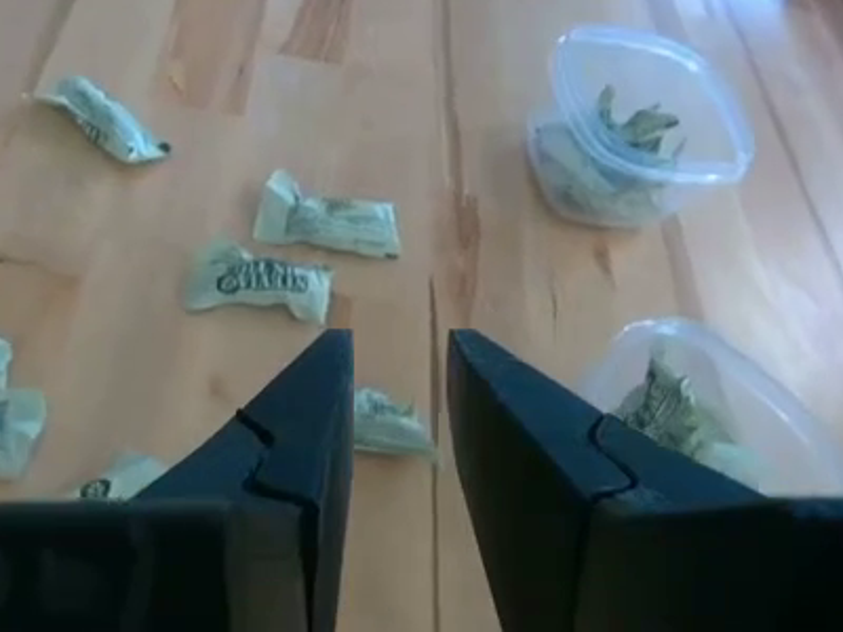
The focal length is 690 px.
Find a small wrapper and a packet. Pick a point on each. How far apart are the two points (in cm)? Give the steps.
Small wrapper: pixel (346, 224), depth ≈ 27.7 cm
Packet: pixel (234, 277), depth ≈ 25.0 cm
Offset in the image plane ≈ 4.5 cm
Depth offset = 27.7 − 25.0 = 2.7 cm
Straight-line distance = √(offset in the image plane² + depth offset²) = √(4.5² + 2.7²) = 5.2 cm
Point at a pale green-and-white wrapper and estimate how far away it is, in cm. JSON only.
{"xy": [93, 108], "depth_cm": 27.9}
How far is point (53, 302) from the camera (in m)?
0.237
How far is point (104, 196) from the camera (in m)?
0.266
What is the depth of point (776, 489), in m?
0.216
